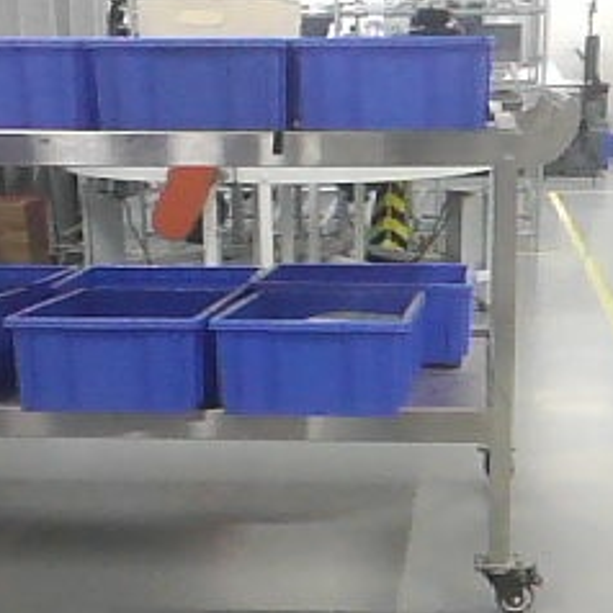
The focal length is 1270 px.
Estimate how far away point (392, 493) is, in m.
2.957
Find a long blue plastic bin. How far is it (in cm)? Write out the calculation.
Position in the image: (297, 348)
Edges: (217, 348), (420, 352)
Span in the image = √((420 - 217)² + (352 - 348)²) = 203 px
True span ≈ 35.4 cm
Distance = focal length × true span / span in the image = 1270 × 35.4 / 203 = 221.5 cm
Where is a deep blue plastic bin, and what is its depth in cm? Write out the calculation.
Position in the image: (348, 83)
Edges: (292, 82), (488, 82)
Span in the image = 488 - 292 = 196 px
True span ≈ 33.5 cm
Distance = focal length × true span / span in the image = 1270 × 33.5 / 196 = 217.1 cm
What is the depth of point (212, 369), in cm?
224.4
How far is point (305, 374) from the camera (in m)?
2.158
